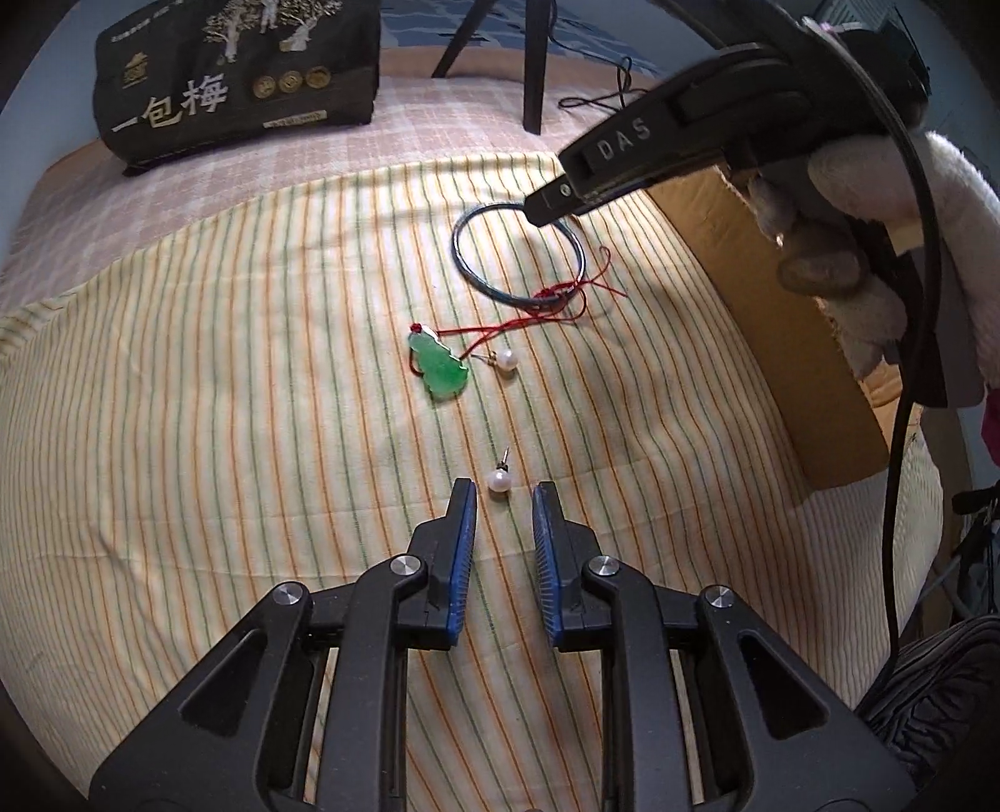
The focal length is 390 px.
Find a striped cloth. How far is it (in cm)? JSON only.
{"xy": [217, 421], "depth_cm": 12.5}
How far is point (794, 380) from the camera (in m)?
0.173
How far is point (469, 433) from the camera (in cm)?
14.8
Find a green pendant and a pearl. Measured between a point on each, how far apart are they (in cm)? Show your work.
Green pendant: at (445, 376), depth: about 15.3 cm
Pearl: at (498, 480), depth: about 14.2 cm
Offset in the image plane: about 4.5 cm
Depth offset = 15.3 - 14.2 = 1.1 cm
Straight-line distance = sqrt(offset in the image plane^2 + depth offset^2) = sqrt(4.5^2 + 1.1^2) = 4.6 cm
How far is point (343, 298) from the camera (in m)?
0.158
